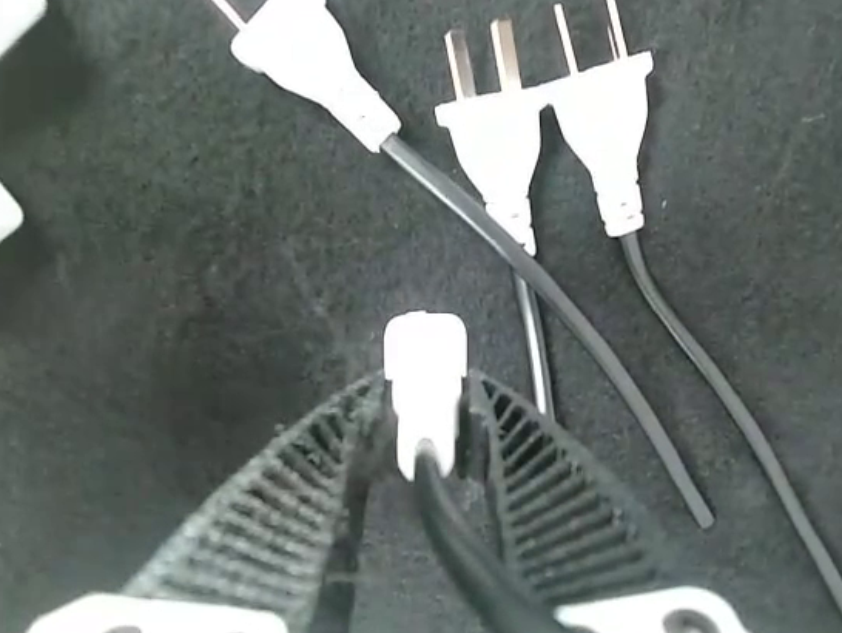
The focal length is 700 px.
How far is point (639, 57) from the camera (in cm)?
15.8
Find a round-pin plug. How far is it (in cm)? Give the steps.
Location: (306, 48)
Opposite edges: (276, 82), (337, 21)
Size in the image = sqrt((337 - 276)^2 + (82 - 21)^2) = 86 px
Physical size ≈ 2.0 cm
Depth = focal length * physical size / size in the image = 700 * 2.0 / 86 = 16.3 cm
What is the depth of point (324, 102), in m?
0.162
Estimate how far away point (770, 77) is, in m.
0.163
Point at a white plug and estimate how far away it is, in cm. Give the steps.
Location: (423, 377)
Opposite edges: (390, 395), (461, 395)
Size in the image = 461 - 390 = 71 px
Physical size ≈ 1.3 cm
Depth = focal length * physical size / size in the image = 700 * 1.3 / 71 = 12.8 cm
